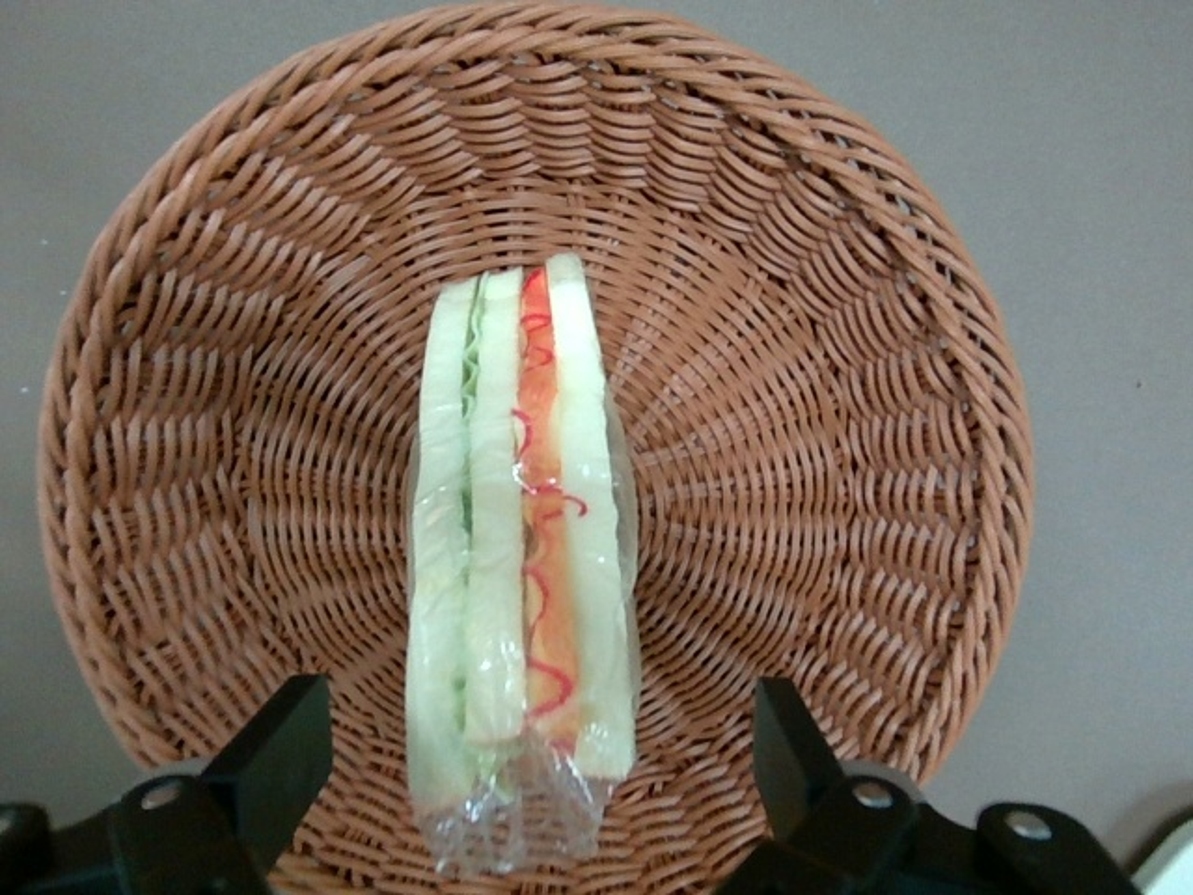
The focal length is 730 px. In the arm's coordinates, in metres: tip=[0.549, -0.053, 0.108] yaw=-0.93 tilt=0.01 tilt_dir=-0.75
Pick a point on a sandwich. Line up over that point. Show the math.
Sandwich: at (519, 562)
Spot straight below the gripper: (547, 689)
Offset right in the picture ≈ -0.006 m
Offset up in the picture ≈ 0.028 m
Picture right, in the arm's axes = (cos(yaw), sin(yaw)) = (cos(-0.93), sin(-0.93)) = (0.598, -0.802)
Picture up, in the arm's axes = (-sin(yaw), cos(yaw)) = (0.802, 0.598)
Move = offset right × picture right + offset up × picture up = -0.006 × (0.598, -0.802) + 0.028 × (0.802, 0.598) = (0.019, 0.022) m
Goal = tip + move = (0.549, -0.053) + (0.019, 0.022) = (0.568, -0.031) m
Length of the move = √(0.019² + 0.022²) = 0.029 m
Lined up already (within 0.02 m)? 0.029 ≥ 0.02, so no
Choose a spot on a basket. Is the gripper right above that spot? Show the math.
Basket: at (839, 450)
Spot straight below the gripper: (547, 689)
Offset right in the picture ≈ 0.097 m
Offset up in the picture ≈ 0.038 m
Picture right, in the arm's axes = (cos(yaw), sin(yaw)) = (cos(-0.93), sin(-0.93)) = (0.598, -0.802)
Picture up, in the arm's axes = (-sin(yaw), cos(yaw)) = (0.802, 0.598)
Move = offset right × picture right + offset up × picture up = 0.097 × (0.598, -0.802) + 0.038 × (0.802, 0.598) = (0.088, -0.055) m
Goal = tip + move = (0.549, -0.053) + (0.088, -0.055) = (0.637, -0.108) m
Length of the move = √(0.088² + (-0.055)²) = 0.104 m
Lined up (within 0.02 m)? 0.104 ≥ 0.02, so no
